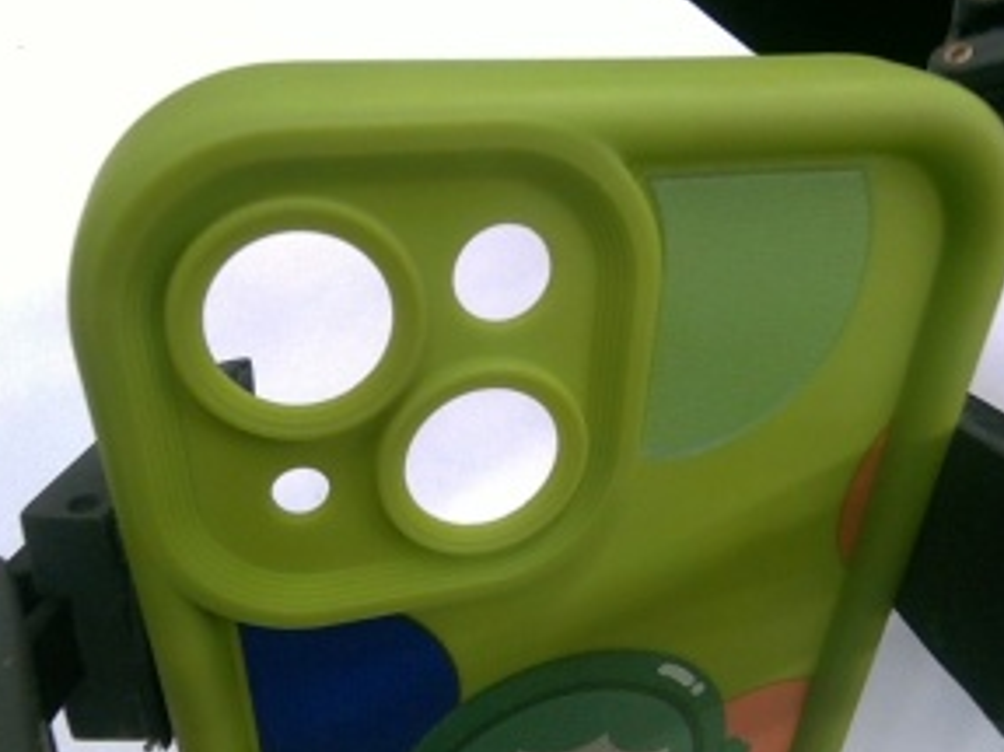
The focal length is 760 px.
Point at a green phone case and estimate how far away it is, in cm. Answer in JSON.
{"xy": [582, 645], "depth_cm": 7.6}
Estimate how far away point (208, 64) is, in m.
0.30
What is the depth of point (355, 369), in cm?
24.6
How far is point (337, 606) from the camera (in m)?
0.07
